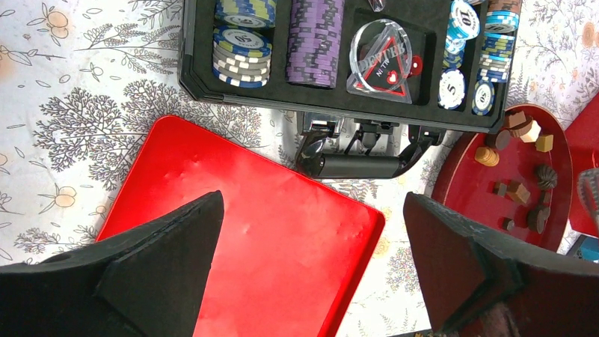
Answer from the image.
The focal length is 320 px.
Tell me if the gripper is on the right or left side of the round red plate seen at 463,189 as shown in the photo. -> left
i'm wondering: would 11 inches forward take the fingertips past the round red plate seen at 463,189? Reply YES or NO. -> YES
